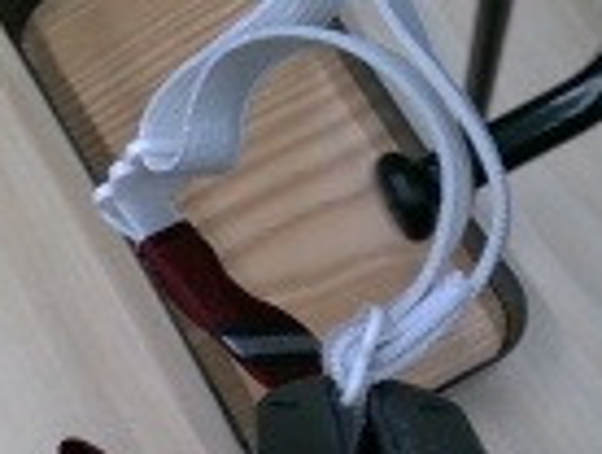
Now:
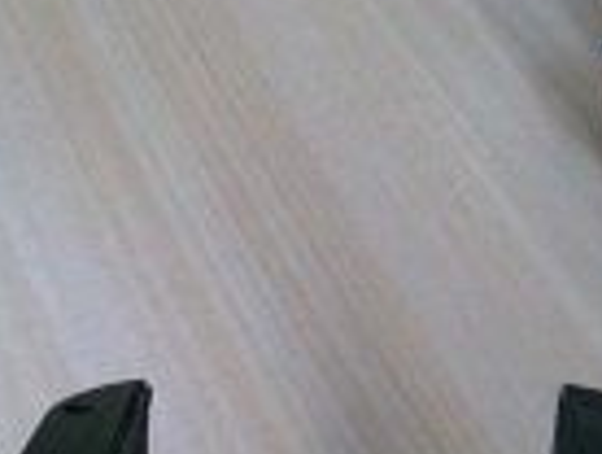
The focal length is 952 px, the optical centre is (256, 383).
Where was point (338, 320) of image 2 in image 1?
out of view
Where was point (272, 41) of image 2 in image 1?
out of view
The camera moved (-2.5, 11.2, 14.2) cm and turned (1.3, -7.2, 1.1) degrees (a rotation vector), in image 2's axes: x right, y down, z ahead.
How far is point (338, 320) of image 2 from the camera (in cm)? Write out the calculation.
Same point in image 1: out of view, so can't triangulate
Depth by eye ≈ 16.7 cm
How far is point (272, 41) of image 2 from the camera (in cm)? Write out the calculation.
Same point in image 1: out of view, so can't triangulate
Depth by eye ≈ 18.1 cm
